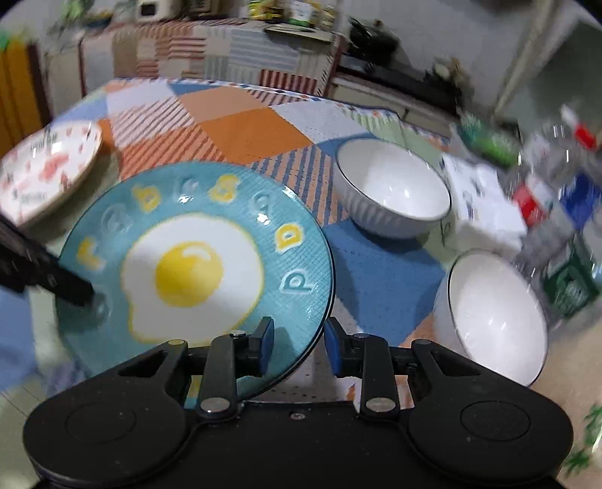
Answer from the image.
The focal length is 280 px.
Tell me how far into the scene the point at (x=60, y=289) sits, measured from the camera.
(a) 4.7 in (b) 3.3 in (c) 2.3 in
(a) 4.7 in
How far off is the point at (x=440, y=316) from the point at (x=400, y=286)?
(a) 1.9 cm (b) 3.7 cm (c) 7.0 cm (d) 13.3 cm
(c) 7.0 cm
